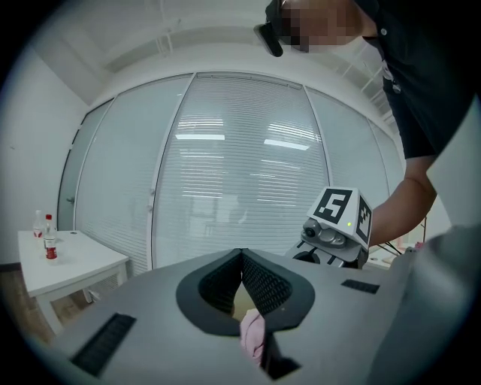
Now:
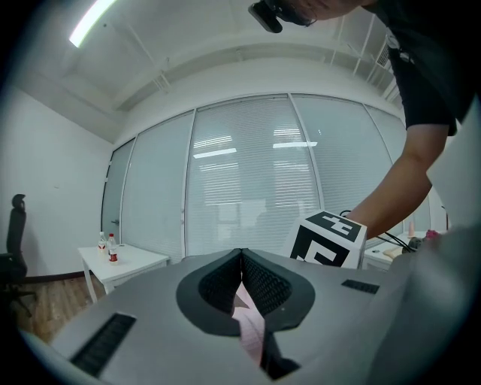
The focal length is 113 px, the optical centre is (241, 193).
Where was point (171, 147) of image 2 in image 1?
[154, 109]
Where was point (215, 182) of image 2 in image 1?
[206, 158]
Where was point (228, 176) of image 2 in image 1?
[225, 153]
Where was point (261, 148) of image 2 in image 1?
[272, 129]
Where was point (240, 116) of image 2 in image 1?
[248, 90]
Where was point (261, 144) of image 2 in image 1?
[271, 125]
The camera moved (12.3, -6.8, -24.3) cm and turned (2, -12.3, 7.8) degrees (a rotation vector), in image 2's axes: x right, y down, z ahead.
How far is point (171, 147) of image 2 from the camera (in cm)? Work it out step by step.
Same point in image 1: (154, 109)
Lens distortion: too large to triangulate
Estimated depth ≈ 109.2 cm
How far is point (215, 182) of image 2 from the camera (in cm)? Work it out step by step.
Same point in image 1: (206, 158)
Lens distortion: small
Corrected for the turn = (206, 158) rotated by (-2, 12.3, -7.8) degrees = (228, 167)
Disparity in y = 167 - 182 = -15 px
Pixels from centre = 167 - 193 = -26 px
Depth = (focal length · move down - pixels from centre · move ahead) / disparity = (113 · (-6.8) - (-26) · (-24.3)) / (-15) = (-768.4 - 631.8) / (-15) = -1400.2 / (-15) = 93.3 cm
